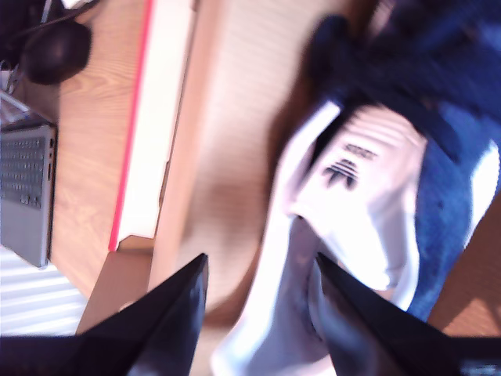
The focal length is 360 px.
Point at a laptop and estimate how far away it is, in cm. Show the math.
Location: (27, 189)
Opposite edges: (28, 107), (28, 262)
Apparent span = 262 - 107 = 155 px
Real span: about 27.4 cm
Depth = focal length * real span / apparent span = 360 * 27.4 / 155 = 63.6 cm
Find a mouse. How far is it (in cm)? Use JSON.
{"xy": [55, 51], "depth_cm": 49.2}
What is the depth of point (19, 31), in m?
0.693
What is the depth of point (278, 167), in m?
0.163
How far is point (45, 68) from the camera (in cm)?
52.6
